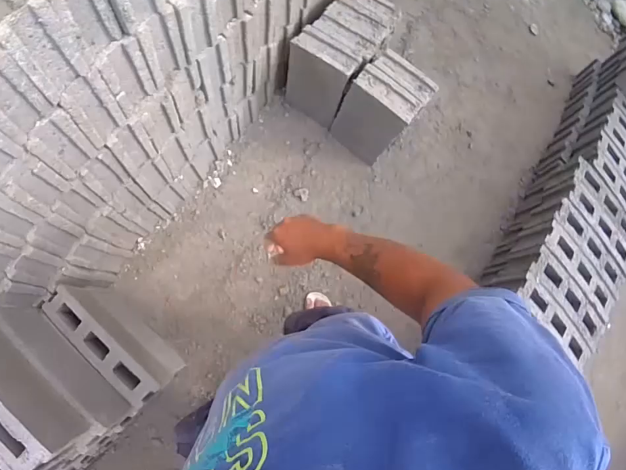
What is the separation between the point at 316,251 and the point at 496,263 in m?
1.026

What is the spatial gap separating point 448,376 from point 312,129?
1.383 m

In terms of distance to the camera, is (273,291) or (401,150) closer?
(273,291)

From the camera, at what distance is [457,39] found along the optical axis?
161.8cm

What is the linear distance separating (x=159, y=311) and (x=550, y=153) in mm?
1705

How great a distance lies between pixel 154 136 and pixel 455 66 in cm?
129.7

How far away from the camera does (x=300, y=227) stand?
1.959ft

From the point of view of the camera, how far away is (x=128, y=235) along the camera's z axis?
1244 mm

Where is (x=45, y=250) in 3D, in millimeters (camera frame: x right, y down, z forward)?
(-644, 27, 825)

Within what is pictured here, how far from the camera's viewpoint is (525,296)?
1031mm

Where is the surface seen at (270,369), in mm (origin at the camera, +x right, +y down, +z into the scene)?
(-37, 123, 357)

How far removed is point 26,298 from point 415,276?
3.177 feet

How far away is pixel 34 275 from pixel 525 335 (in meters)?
1.023

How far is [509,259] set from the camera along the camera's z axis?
1260 millimetres

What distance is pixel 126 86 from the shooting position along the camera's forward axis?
736 millimetres

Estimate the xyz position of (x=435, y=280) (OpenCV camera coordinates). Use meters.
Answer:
(0.128, 0.044, 0.402)

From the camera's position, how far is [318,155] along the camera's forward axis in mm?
1489

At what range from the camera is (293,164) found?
4.792 ft

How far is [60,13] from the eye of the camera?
1.514 ft
